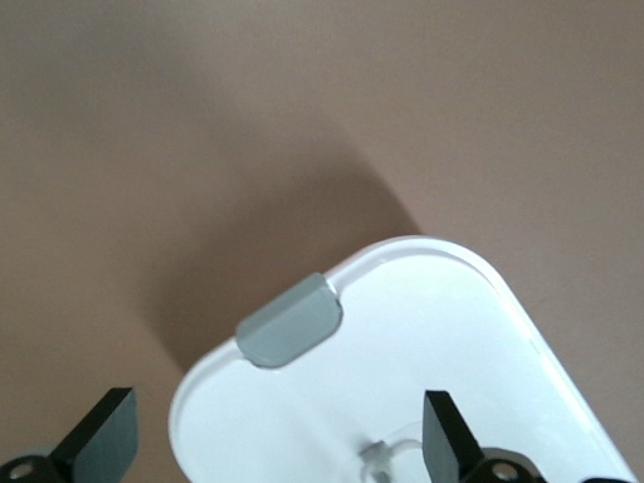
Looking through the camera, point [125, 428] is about 14.2 cm away.
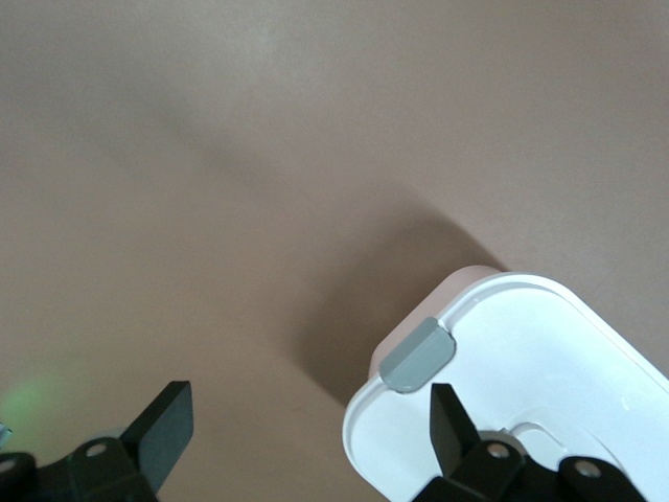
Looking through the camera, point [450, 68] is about 39.5 cm away.
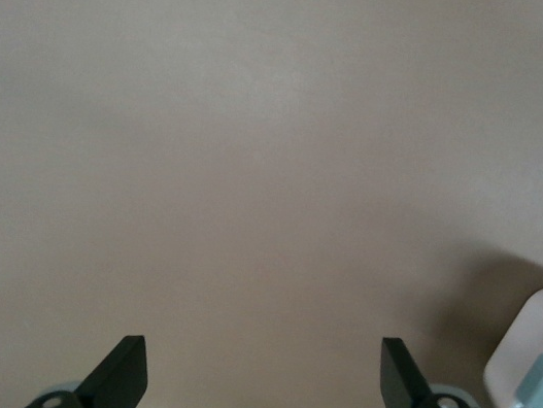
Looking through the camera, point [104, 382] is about 12.0 cm away.
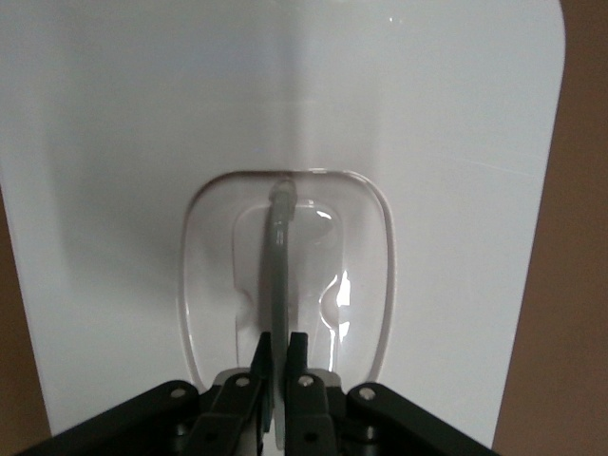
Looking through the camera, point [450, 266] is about 19.6 cm away.
